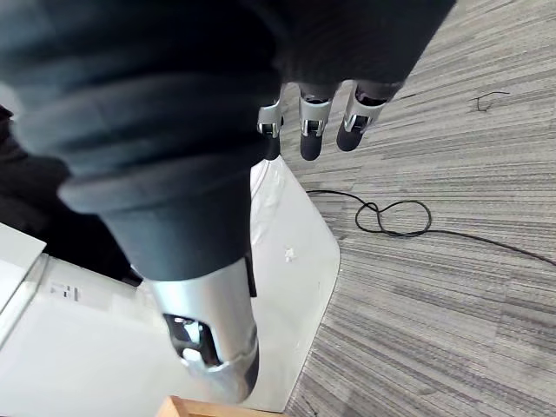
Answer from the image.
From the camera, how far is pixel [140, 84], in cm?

3.9 cm.

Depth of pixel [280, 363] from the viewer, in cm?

58.0 cm.

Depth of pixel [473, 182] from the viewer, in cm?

63.3 cm.

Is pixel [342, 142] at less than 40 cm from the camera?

Yes.

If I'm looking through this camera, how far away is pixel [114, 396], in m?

0.361 m.

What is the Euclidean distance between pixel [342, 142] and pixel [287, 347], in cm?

53.9 cm.

